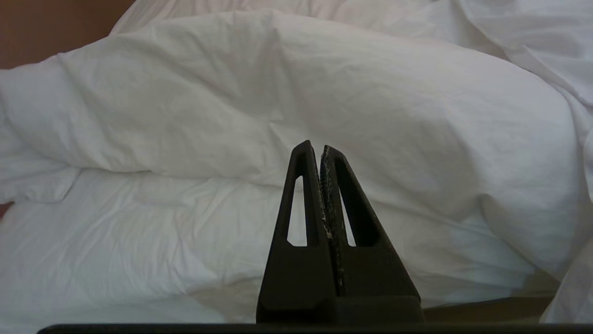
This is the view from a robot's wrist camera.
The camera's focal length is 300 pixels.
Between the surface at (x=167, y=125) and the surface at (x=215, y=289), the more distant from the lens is the surface at (x=167, y=125).
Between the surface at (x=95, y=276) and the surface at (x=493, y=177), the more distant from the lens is the surface at (x=95, y=276).
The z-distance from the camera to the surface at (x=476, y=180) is 315 millimeters.
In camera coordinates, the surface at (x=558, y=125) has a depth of 292 millimeters.
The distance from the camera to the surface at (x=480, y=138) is 311 millimeters.
